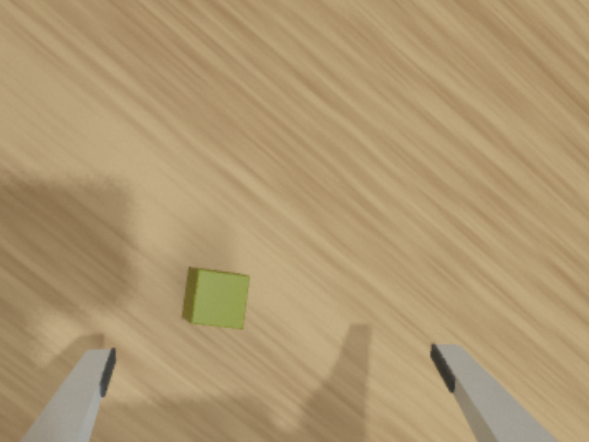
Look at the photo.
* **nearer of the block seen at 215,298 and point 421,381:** block seen at 215,298
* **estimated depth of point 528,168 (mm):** 274
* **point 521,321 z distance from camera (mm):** 271
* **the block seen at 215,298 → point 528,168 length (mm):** 140
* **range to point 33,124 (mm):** 210
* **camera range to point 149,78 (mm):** 223
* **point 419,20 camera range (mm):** 259
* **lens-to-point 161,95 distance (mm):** 224
